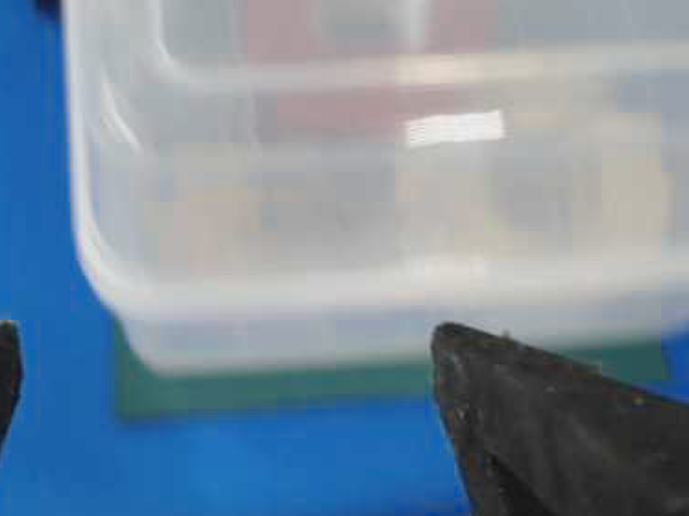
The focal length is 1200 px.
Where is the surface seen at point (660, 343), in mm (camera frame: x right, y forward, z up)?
(95, 371, -26)

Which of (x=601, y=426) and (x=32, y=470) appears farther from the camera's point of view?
(x=32, y=470)

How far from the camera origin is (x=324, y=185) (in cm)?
37.4

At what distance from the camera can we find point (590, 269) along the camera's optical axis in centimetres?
30.2

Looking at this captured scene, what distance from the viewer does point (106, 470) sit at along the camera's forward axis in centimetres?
33.6

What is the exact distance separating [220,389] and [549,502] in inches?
9.17

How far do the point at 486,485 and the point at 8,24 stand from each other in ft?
0.985

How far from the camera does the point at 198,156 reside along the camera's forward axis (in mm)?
379

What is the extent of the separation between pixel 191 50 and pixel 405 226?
3.68 inches

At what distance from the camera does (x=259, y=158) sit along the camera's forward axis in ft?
1.241

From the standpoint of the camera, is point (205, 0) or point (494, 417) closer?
point (494, 417)

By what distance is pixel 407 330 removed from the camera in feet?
1.092

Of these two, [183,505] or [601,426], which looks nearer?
[601,426]

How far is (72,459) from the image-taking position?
33.7 cm

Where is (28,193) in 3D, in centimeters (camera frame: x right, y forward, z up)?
(-9.8, 37.0, 2.0)

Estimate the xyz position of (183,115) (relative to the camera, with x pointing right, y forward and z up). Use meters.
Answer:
(-0.052, 0.385, 0.046)

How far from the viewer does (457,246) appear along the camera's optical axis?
363 mm

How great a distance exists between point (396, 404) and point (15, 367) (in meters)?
0.212

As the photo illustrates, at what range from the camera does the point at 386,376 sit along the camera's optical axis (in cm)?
35.6

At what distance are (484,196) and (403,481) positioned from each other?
9.0cm

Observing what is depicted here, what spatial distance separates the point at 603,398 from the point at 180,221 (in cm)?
26.1
